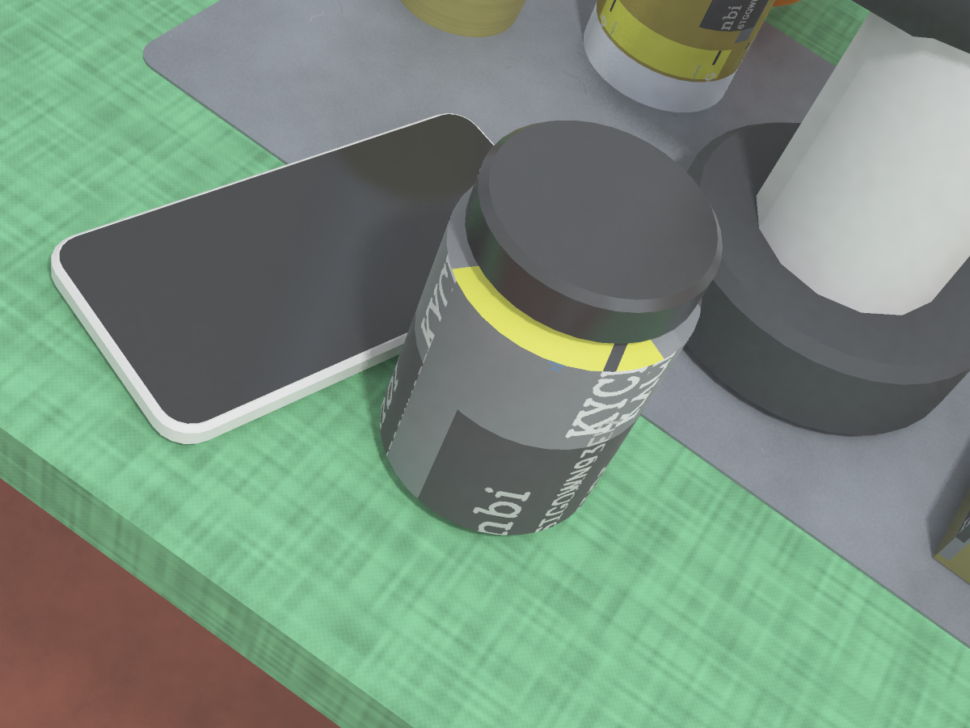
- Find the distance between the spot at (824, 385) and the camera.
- 15.3 inches
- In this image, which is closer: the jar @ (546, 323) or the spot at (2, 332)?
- the jar @ (546, 323)
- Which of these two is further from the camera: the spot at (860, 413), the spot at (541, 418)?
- the spot at (860, 413)
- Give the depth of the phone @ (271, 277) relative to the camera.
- 14.8 inches
